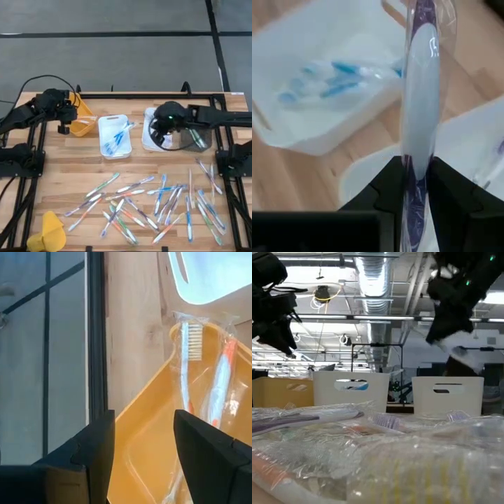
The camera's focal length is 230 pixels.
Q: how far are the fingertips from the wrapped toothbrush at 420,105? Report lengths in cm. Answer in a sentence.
The wrapped toothbrush at 420,105 is 2.9 centimeters away.
